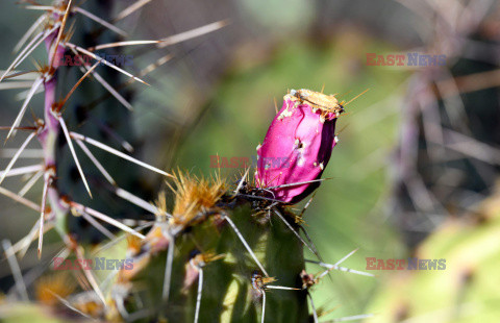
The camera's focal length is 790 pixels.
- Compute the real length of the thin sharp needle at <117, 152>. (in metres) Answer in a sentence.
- The longest visible dimension of the thin sharp needle at <117, 152> is 0.040 m.
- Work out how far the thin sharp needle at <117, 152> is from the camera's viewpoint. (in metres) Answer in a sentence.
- The range from the camera to the thin sharp needle at <117, 152> is 0.293 m.
